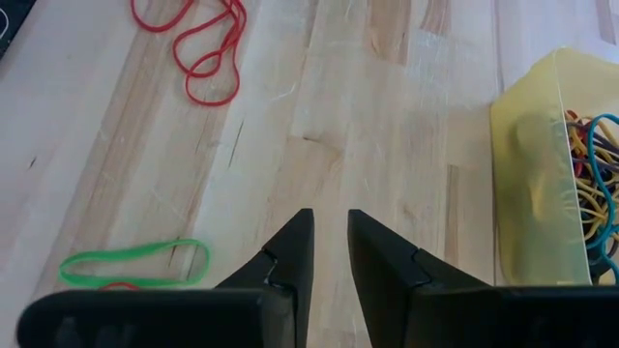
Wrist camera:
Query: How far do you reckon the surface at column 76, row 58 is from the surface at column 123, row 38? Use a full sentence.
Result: Between the surface at column 76, row 58 and the surface at column 123, row 38, the distance is 32 millimetres.
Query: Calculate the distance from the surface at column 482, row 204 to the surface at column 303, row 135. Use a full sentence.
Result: The actual distance between the surface at column 482, row 204 and the surface at column 303, row 135 is close to 155 millimetres.
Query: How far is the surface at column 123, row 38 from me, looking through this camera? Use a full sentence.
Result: Relative to the camera, the surface at column 123, row 38 sits at a depth of 218 millimetres.
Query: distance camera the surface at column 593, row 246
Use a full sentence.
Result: The surface at column 593, row 246 lies at roughly 218 millimetres from the camera.
